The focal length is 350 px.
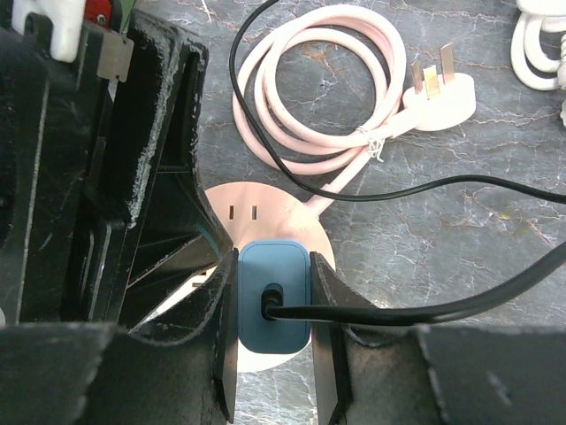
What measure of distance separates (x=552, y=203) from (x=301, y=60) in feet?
0.57

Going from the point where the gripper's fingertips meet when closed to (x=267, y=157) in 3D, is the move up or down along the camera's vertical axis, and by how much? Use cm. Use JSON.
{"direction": "up", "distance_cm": 5.5}

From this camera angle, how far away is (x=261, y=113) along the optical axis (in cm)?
21.2

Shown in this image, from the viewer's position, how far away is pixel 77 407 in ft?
0.10

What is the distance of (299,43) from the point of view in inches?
8.88

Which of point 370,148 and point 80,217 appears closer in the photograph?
point 80,217

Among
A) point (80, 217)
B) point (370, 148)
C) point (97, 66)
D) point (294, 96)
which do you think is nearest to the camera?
point (97, 66)

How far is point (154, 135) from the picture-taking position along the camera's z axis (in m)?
0.09

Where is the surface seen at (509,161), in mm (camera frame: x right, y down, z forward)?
(135, -30, 202)

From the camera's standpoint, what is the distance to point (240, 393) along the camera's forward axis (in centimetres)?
20.4

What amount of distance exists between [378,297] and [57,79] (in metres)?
0.18

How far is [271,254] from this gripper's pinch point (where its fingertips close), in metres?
0.02

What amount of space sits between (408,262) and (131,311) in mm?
150

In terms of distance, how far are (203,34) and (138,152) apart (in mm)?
181

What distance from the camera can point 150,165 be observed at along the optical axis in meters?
0.09

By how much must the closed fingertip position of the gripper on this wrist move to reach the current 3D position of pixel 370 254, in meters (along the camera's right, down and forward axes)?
(0.055, 0.004, 0.056)

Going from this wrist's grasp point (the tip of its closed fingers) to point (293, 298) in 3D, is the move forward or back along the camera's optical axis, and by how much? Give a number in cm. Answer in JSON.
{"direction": "back", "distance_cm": 2.4}

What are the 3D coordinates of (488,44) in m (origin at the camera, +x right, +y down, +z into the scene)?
(0.128, -0.104, 0.211)

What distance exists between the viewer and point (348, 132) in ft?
0.71

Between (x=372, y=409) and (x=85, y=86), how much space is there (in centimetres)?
8.2

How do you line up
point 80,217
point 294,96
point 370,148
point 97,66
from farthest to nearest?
point 294,96
point 370,148
point 80,217
point 97,66

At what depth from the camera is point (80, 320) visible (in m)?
0.10

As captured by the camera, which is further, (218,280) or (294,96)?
(294,96)

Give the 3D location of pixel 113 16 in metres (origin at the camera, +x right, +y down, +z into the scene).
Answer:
(-0.040, -0.047, 0.081)

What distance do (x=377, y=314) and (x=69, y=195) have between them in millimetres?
77

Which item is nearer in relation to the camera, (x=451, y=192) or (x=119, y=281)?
(x=119, y=281)

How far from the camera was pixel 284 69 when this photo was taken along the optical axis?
22.4 cm
